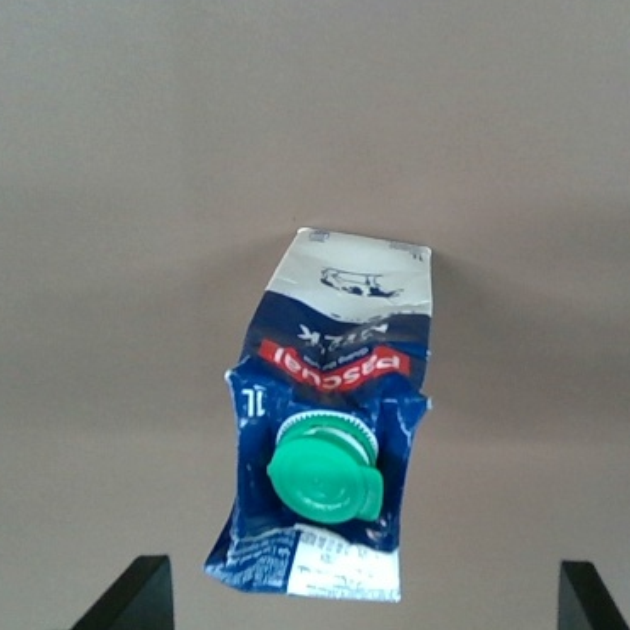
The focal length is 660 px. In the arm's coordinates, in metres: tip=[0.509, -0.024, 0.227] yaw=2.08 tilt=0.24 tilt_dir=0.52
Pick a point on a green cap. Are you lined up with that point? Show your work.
Green cap: pixel (321, 471)
Spot straight below the gripper: (376, 506)
Gap right in the picture ≈ -0.016 m
Gap up in the picture ≈ 0.011 m
Picture right, in the arm's axes = (cos(yaw), sin(yaw)) = (cos(2.08), sin(2.08)) = (-0.487, 0.873)
Picture up, in the arm's axes = (-sin(yaw), cos(yaw)) = (-0.873, -0.487)
Move = gap right · picture right + gap up · picture up = -0.016 · (-0.487, 0.873) + 0.011 · (-0.873, -0.487) = (-0.002, -0.019) m
Goal = tip + move = (0.509, -0.024) + (-0.002, -0.019) = (0.507, -0.043) m
Length of the move = √((-0.002)² + (-0.019)²) = 0.019 m
Lined up (within 0.02 m)? 0.019 < 0.02, so yes
